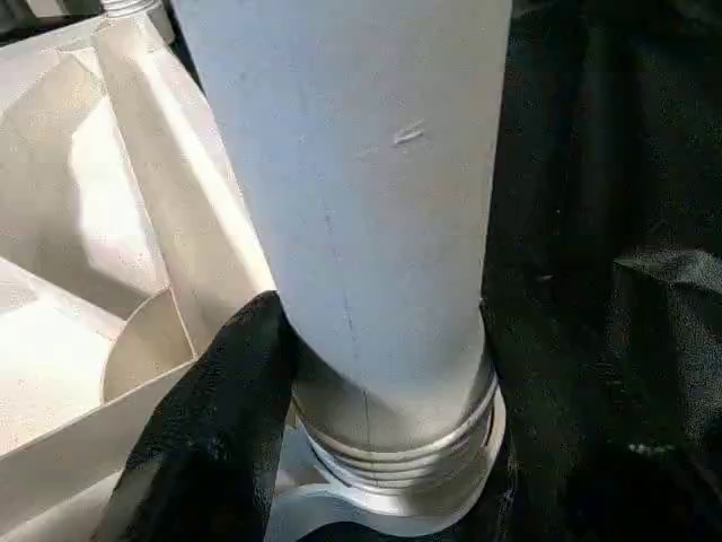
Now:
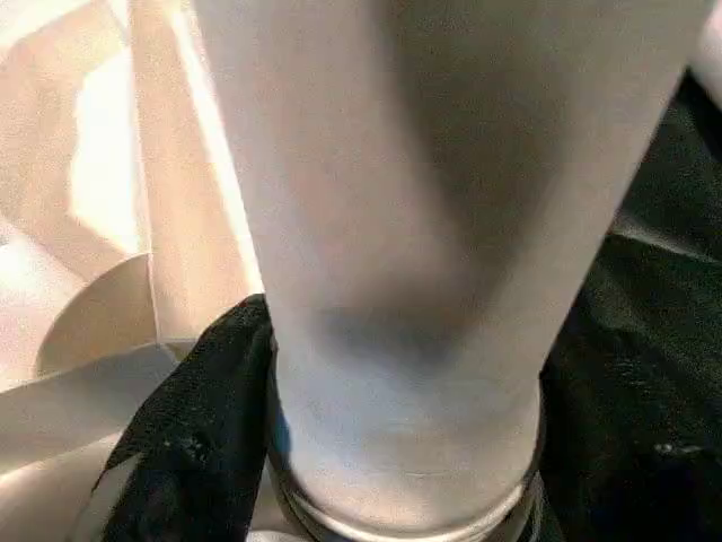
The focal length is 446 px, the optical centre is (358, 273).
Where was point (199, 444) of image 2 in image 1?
on the gripper
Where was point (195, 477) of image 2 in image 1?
on the gripper
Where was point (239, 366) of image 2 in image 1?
on the gripper
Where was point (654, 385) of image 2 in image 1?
on the gripper
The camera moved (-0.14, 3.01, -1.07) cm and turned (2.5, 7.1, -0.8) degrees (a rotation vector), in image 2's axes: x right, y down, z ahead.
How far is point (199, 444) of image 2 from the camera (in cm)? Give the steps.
In image 1: it moves with the camera, so can't triangulate
Depth by eye ~ 6.3 cm
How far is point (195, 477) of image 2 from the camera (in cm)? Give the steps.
In image 1: it moves with the camera, so can't triangulate
Depth by eye ~ 6.3 cm
